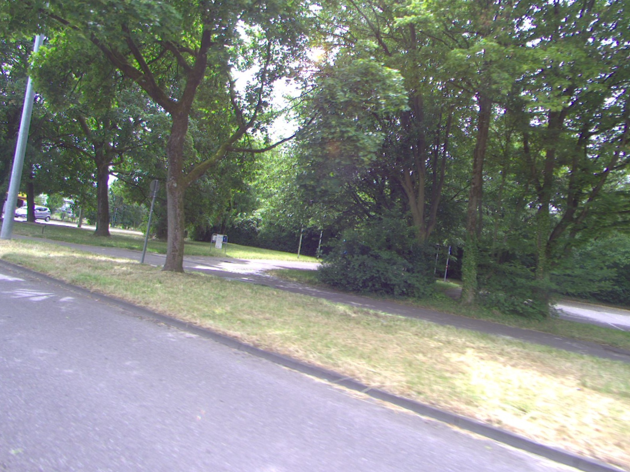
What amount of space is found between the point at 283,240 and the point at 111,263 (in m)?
39.5

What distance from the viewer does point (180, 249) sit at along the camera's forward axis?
10870mm

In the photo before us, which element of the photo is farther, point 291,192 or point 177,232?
point 291,192

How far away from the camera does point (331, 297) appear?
12.2 metres

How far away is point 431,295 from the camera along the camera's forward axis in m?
15.0

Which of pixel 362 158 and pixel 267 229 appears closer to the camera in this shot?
pixel 362 158

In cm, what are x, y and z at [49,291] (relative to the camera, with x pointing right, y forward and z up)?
(-518, 776, -104)

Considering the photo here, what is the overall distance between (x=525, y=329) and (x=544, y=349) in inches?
148

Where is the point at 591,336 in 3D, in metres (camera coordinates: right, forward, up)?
(8.14, 11.20, -2.84)

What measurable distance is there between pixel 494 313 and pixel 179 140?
11.1 meters

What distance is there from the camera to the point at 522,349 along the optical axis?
7498 mm

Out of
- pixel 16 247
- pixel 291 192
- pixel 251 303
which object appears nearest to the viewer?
pixel 251 303

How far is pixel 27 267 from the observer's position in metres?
9.64

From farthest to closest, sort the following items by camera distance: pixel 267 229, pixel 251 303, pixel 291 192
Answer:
1. pixel 267 229
2. pixel 291 192
3. pixel 251 303

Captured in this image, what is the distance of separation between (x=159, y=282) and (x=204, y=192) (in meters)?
16.7

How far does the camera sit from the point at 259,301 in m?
8.88

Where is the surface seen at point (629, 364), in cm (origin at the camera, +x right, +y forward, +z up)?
(603, 727, -237)

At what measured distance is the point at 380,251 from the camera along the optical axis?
14.3 meters

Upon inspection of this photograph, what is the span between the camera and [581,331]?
1160 centimetres

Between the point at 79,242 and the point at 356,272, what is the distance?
14.6 metres

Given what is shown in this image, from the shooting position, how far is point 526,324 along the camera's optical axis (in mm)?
11785

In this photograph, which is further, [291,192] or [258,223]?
[258,223]

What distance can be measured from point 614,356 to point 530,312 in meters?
3.99
